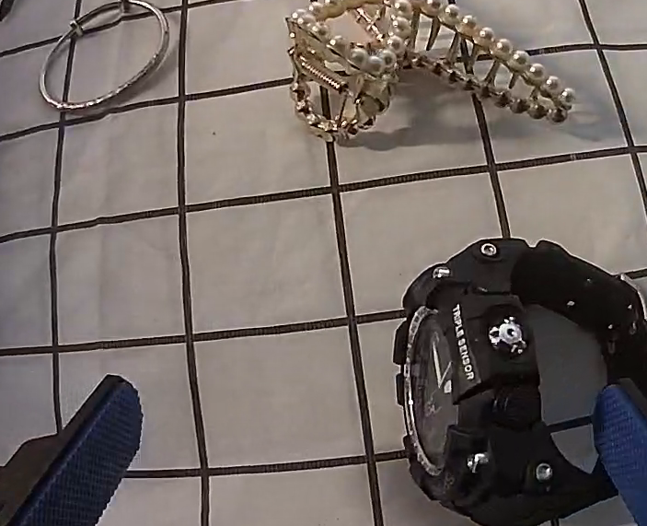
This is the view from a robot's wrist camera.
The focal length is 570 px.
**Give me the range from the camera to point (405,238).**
15.9 centimeters or so.

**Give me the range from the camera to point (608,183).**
15.5 centimeters or so.

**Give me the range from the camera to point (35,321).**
16.6 centimeters or so.

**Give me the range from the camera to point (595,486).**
9.9 centimeters or so.

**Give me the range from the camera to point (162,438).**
15.3 centimeters or so.

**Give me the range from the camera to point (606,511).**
13.1 centimeters or so.

